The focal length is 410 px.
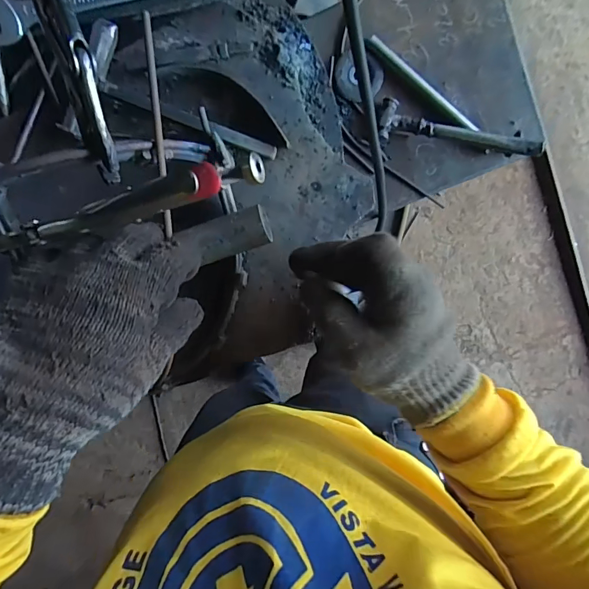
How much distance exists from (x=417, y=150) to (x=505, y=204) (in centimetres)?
63.8

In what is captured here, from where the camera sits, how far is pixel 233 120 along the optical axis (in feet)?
1.18

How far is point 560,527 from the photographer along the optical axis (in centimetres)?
25.9

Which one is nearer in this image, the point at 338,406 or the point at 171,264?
the point at 171,264

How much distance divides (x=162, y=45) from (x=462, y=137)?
1.446ft

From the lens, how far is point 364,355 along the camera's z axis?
0.859ft

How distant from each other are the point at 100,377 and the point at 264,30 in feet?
0.99

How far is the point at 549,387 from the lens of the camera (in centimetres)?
123.0

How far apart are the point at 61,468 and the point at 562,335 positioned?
132.7 centimetres

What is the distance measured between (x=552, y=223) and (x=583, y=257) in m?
0.14

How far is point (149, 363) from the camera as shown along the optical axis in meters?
0.25

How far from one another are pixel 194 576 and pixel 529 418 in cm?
23.0

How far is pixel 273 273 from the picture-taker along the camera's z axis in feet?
1.21

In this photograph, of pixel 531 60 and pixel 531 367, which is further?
pixel 531 367

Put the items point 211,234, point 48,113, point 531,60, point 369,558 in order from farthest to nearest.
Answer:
point 531,60 > point 48,113 > point 211,234 > point 369,558

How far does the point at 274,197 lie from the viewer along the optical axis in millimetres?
361

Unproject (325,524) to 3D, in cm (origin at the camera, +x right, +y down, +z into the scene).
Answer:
(2.0, 14.3, 25.5)

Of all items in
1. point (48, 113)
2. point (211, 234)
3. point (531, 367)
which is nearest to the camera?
point (211, 234)

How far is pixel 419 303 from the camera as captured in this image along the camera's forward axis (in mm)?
256

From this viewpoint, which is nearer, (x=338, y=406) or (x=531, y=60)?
(x=338, y=406)

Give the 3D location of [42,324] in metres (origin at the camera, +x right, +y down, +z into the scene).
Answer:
(-0.132, 0.016, 0.215)

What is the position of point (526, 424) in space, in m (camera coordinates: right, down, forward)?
(0.153, 0.085, 0.270)

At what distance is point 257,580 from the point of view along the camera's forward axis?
21.6 centimetres
